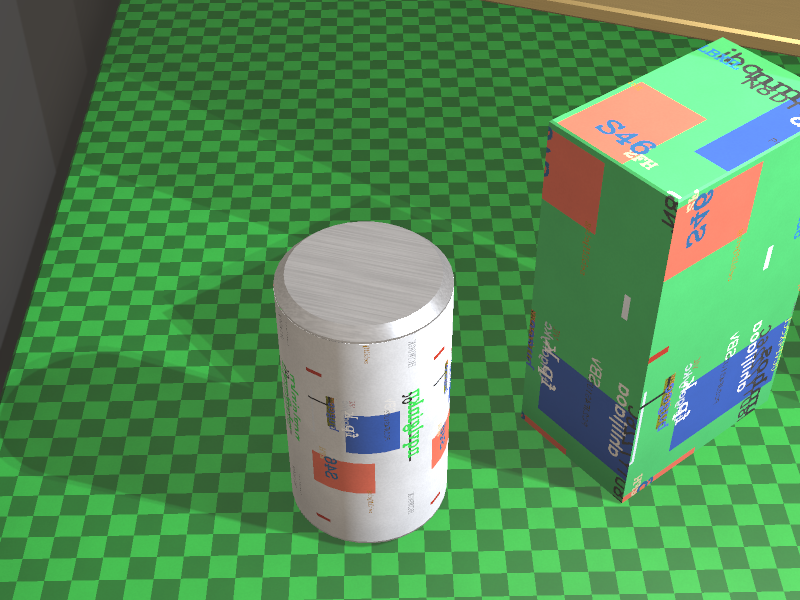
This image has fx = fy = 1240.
Query: Is pixel x=608, y=464 or is the box located at x=664, y=263 the farther one from the camera?
Result: Pixel x=608, y=464 sits farther back.
Query: If I'm looking through this camera, how far away is the can located at x=366, y=377?
Result: Close to 43.9cm.
Query: Is pixel x=541, y=176 more distant from the camera than 53cm?
Result: Yes
Query: does pixel x=714, y=100 sit further than 100cm away from the lens
Result: No
Query: i need the depth for pixel x=576, y=314
Result: It's 49.1cm away.
Query: Is pixel x=442, y=427 less than 100cm out from the lens?
Result: Yes
Query: distance from camera to pixel x=425, y=448?
Result: 47.9cm or so.
